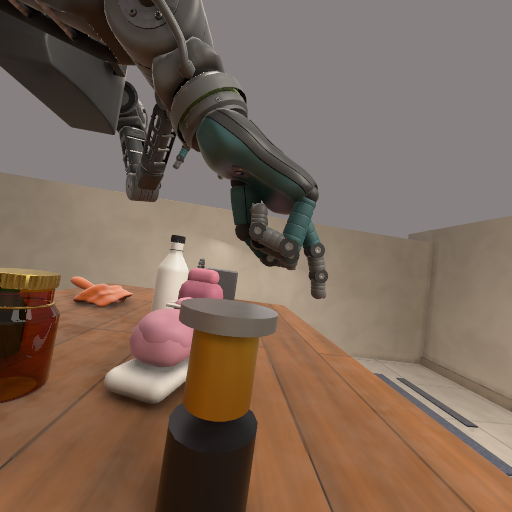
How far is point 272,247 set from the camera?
0.617ft

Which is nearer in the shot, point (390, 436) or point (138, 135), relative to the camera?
point (390, 436)

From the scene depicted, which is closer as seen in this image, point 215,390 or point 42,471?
point 215,390

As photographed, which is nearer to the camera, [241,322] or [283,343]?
[241,322]

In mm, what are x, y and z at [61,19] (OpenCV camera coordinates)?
(-169, -205, 206)

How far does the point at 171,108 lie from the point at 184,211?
301.0 cm

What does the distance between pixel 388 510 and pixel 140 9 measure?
445 millimetres

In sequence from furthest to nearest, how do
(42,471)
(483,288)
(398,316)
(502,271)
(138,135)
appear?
(398,316)
(483,288)
(502,271)
(138,135)
(42,471)

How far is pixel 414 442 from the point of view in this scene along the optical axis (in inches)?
12.17

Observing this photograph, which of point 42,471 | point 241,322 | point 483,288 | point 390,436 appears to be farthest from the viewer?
point 483,288

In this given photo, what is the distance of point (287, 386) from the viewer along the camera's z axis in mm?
414

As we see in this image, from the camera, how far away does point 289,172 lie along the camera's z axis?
0.18 metres

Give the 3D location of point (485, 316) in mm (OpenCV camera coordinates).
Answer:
(2487, 656, 2570)

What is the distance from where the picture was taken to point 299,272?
124.34 inches

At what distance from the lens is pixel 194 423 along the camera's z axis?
17.5cm

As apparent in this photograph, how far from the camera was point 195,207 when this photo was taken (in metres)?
3.06

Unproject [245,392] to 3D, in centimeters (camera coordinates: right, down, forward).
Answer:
(-0.7, 9.7, 16.9)

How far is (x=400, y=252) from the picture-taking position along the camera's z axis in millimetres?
3315

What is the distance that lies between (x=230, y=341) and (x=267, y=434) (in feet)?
0.66

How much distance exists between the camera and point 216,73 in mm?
173

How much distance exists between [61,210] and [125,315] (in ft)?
9.93

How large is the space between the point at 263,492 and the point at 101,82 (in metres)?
0.96

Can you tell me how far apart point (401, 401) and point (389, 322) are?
3.31m
